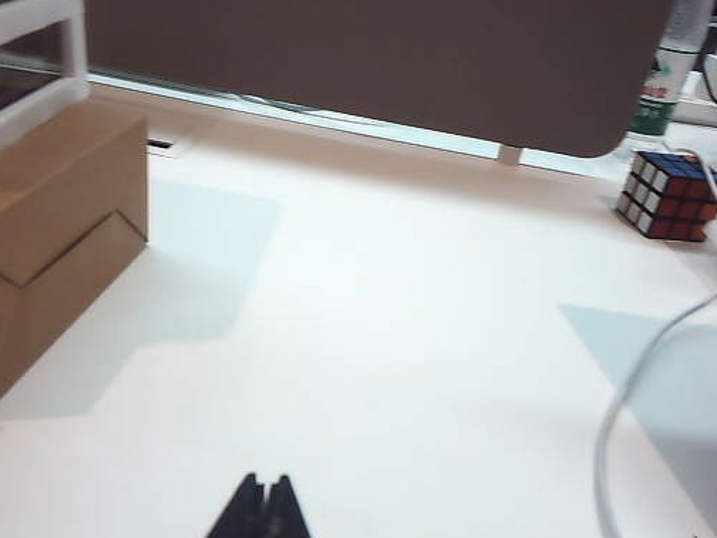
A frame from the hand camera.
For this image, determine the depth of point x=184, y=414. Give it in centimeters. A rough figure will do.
Around 31 centimeters
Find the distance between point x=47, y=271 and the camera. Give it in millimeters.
Around 309 millimeters
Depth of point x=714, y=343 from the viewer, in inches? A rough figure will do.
Around 18 inches
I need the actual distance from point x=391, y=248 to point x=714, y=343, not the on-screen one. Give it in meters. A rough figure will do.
Around 0.23 meters
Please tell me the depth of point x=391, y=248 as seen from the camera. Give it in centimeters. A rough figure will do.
Around 49 centimeters
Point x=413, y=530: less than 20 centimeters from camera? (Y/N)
N
